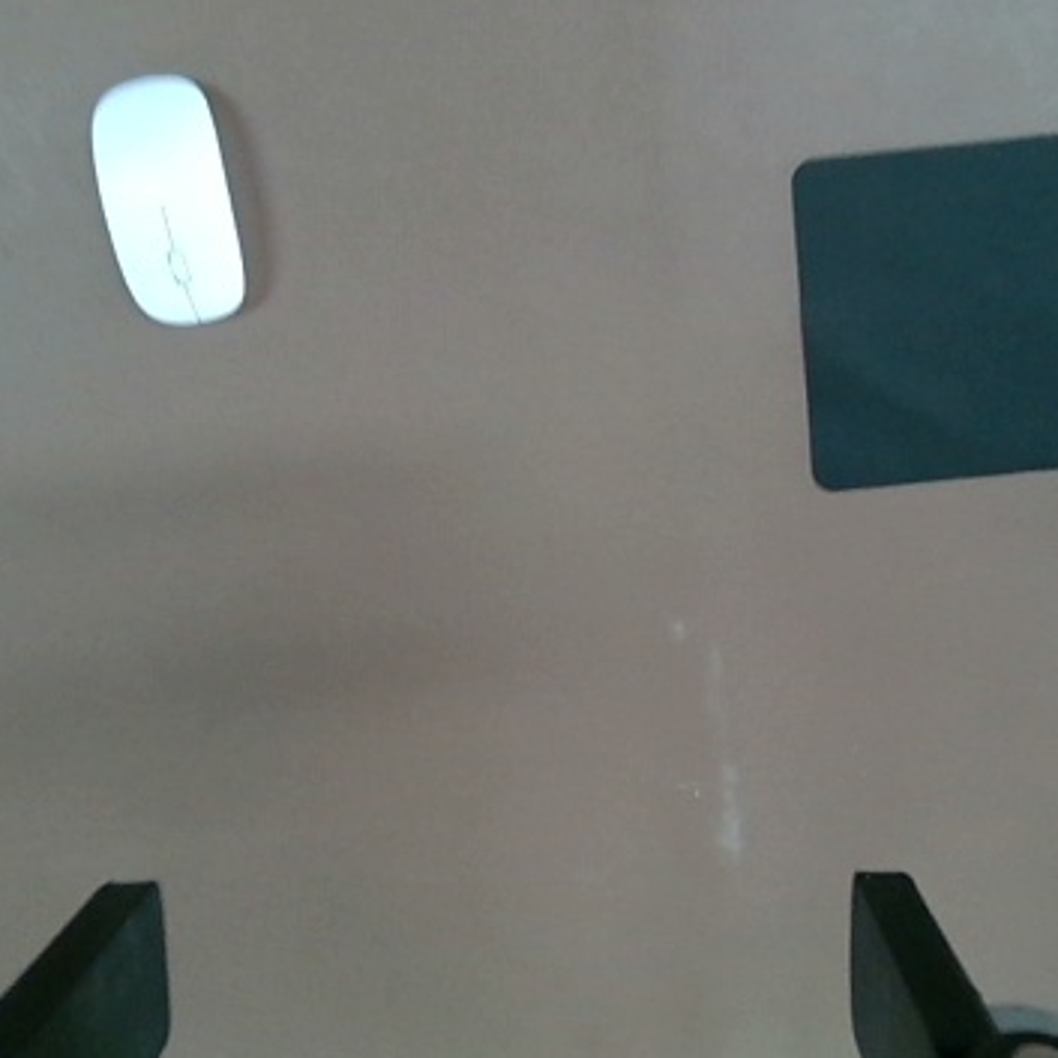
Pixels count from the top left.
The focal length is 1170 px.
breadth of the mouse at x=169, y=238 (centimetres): 6
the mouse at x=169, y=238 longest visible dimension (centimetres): 12
